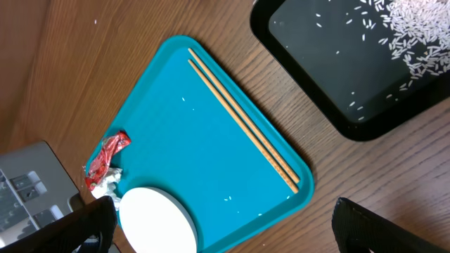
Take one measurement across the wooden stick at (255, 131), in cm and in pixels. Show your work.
Actual span ~ 24.2 cm
Edge pixels: (188, 49), (298, 182)
Apparent span = sqrt((298 - 188)**2 + (182 - 49)**2) = 173 px
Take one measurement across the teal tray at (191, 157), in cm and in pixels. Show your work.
Actual span ~ 30.8 cm
Edge pixels: (132, 90), (261, 231)
Apparent span = sqrt((261 - 132)**2 + (231 - 90)**2) = 191 px
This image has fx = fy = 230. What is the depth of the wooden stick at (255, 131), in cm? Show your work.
Depth = focal length * actual span / apparent span = 230 * 24.2 / 173 = 32.2 cm
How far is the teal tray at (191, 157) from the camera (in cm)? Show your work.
Depth = focal length * actual span / apparent span = 230 * 30.8 / 191 = 37.1 cm
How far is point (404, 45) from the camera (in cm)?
22.8
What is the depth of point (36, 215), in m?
0.483
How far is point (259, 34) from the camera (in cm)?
27.3
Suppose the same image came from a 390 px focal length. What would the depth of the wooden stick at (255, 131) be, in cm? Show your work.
Depth = focal length * actual span / apparent span = 390 * 24.2 / 173 = 54.6 cm
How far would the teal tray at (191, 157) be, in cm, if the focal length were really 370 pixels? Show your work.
Depth = focal length * actual span / apparent span = 370 * 30.8 / 191 = 59.7 cm
